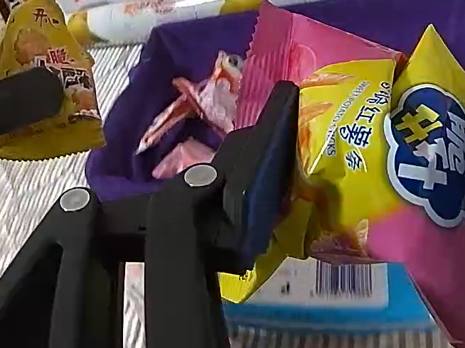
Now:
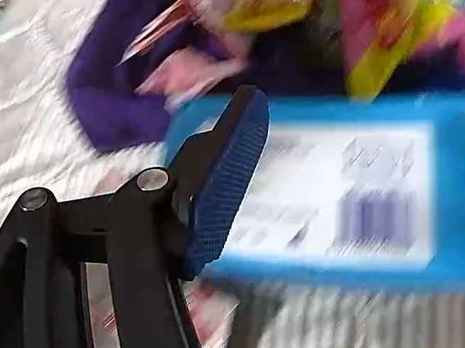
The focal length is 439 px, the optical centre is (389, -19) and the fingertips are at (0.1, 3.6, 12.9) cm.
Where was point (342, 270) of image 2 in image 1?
[321, 312]
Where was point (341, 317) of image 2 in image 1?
out of view
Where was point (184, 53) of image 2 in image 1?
[187, 144]
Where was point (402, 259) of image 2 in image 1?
[366, 302]
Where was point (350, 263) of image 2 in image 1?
[327, 306]
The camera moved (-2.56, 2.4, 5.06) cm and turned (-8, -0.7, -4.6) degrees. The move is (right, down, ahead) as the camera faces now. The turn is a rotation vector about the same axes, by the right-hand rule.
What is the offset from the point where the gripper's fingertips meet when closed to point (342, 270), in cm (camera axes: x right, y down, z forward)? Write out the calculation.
Same point in image 1: (321, 312)
Lens distortion: too large to triangulate
Depth: about 14.6 cm
Right of the camera: about -1.9 cm
Down from the camera: about 11.5 cm
From the fingertips = (right, down, depth) - fingertips = (-1.9, 11.5, 14.6) - (0.1, 3.6, 12.9) = (-2.0, 7.9, 1.7) cm
If I closed now, would that point be between the fingertips? no
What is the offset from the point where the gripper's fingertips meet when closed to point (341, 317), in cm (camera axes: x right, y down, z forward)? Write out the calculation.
Same point in image 1: out of view, so can't triangulate
Depth: about 17.1 cm
Right of the camera: about -2.4 cm
Down from the camera: about 16.8 cm
From the fingertips = (right, down, depth) - fingertips = (-2.4, 16.8, 17.1) - (0.1, 3.6, 12.9) = (-2.5, 13.2, 4.2) cm
If I closed now, would that point be between the fingertips? no
